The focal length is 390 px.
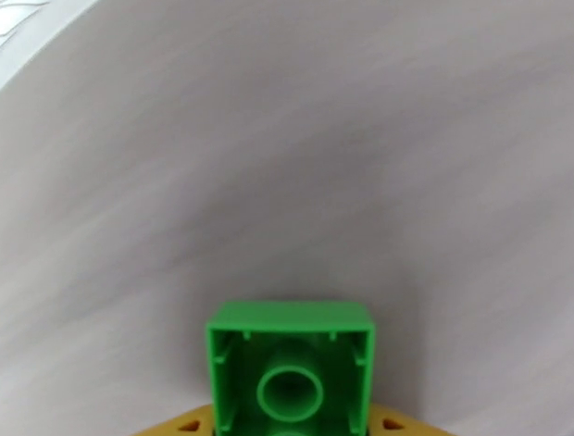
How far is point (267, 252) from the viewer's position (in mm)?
88

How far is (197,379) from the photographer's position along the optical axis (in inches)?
3.65

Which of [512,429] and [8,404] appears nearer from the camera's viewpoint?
[512,429]

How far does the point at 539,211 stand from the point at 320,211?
53 mm

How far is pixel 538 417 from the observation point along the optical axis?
0.255 feet

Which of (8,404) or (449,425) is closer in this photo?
(449,425)

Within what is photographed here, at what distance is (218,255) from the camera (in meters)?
0.09

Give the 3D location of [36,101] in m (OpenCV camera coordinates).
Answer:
(-0.079, -0.037, 0.098)

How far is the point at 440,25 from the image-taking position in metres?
0.08

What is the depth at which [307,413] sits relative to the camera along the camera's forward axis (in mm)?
66

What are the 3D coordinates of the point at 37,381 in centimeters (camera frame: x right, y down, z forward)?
(-8.7, 5.5, 10.3)

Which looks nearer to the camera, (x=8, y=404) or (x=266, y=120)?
(x=266, y=120)

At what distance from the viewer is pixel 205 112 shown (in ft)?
0.29

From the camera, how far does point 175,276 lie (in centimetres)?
9.2

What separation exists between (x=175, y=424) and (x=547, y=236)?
9.7cm

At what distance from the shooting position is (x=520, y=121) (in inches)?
3.02

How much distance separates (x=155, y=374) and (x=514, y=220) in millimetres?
99

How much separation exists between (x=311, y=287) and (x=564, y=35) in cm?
9.5

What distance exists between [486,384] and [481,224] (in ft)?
0.13

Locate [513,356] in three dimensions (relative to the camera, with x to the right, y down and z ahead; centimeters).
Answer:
(5.6, 3.4, 7.9)

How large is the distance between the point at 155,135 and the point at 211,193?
0.02 metres
